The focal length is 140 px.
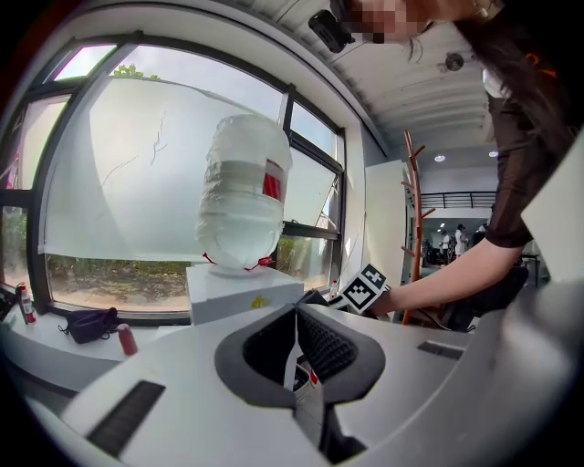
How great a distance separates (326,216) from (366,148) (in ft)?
3.48

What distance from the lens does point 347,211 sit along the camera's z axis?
1.53m

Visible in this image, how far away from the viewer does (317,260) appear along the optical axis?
1537mm

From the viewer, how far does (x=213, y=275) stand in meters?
0.33

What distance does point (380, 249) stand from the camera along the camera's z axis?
123.4 centimetres

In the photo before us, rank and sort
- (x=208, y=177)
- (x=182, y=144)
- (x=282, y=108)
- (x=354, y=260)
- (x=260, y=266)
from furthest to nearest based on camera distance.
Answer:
1. (x=354, y=260)
2. (x=282, y=108)
3. (x=182, y=144)
4. (x=260, y=266)
5. (x=208, y=177)

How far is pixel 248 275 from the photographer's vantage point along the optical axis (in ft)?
1.16

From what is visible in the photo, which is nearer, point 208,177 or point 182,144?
point 208,177

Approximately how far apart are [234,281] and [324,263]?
1.43 metres

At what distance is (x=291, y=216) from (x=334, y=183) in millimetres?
790

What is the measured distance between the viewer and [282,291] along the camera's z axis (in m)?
0.34

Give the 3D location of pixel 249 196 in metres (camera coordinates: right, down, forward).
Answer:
(-0.105, -0.092, 0.314)

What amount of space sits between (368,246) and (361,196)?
55.1cm

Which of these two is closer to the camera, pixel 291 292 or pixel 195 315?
pixel 195 315

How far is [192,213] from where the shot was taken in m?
0.72

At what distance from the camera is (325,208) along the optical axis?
1.49 m

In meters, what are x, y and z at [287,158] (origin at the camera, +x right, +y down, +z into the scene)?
(-0.019, -0.247, 0.409)

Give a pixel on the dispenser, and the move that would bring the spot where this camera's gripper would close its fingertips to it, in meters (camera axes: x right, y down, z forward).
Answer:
(241, 290), offset (-0.121, 0.066, 0.165)
